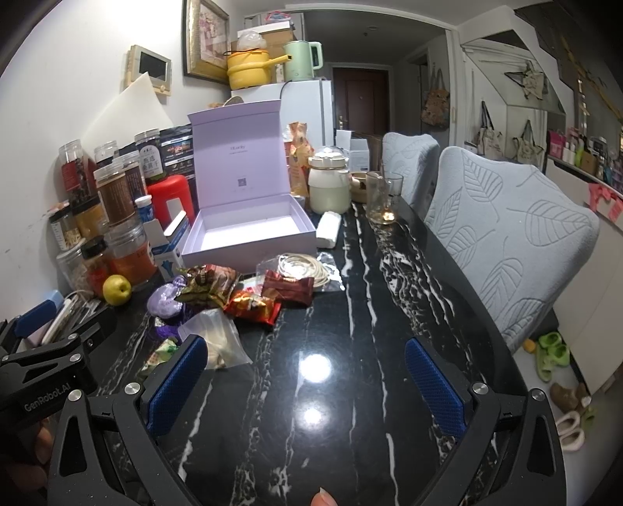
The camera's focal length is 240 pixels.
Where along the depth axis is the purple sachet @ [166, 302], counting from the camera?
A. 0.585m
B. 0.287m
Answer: B. 0.287m
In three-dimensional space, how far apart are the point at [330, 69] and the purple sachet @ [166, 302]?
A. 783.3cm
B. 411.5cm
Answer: B. 411.5cm
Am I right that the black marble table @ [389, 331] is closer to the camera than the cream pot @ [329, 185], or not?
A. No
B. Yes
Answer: B. Yes
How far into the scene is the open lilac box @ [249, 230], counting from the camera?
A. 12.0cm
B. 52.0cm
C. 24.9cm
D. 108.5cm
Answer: B. 52.0cm
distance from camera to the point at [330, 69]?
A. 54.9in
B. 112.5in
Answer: B. 112.5in
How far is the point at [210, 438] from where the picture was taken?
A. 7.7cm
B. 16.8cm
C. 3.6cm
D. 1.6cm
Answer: B. 16.8cm
